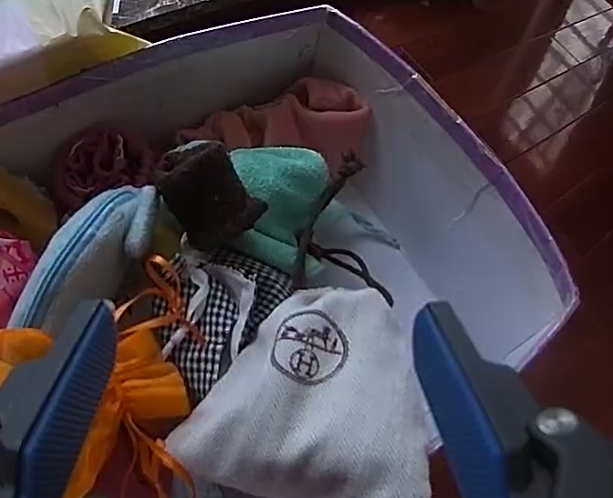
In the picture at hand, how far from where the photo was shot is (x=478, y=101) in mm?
1143

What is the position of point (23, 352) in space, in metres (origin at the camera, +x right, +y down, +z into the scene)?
(-0.113, 0.045, 0.204)

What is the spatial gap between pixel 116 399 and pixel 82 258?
62 millimetres

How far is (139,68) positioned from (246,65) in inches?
2.94

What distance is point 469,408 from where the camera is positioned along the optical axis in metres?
0.09

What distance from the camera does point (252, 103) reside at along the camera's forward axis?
375 millimetres

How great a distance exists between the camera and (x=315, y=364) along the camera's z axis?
22.5 cm

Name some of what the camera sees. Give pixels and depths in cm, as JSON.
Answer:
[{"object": "pale cloth pouch", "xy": [320, 402], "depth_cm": 21.4}, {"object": "purple-edged box", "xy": [475, 183], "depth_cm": 31.2}]

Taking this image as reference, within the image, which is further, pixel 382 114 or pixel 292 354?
pixel 382 114

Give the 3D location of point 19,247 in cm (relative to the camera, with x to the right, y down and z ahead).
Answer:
(-15.0, 0.3, 26.7)

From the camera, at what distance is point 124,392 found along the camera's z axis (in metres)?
0.21

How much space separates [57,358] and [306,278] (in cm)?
21.9

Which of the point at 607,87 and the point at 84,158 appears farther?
the point at 607,87

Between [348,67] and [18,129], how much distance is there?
0.21 m

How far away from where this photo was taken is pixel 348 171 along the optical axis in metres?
0.34

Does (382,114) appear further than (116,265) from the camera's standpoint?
Yes

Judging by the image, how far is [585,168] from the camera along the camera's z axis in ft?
3.61

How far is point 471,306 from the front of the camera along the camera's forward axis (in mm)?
345
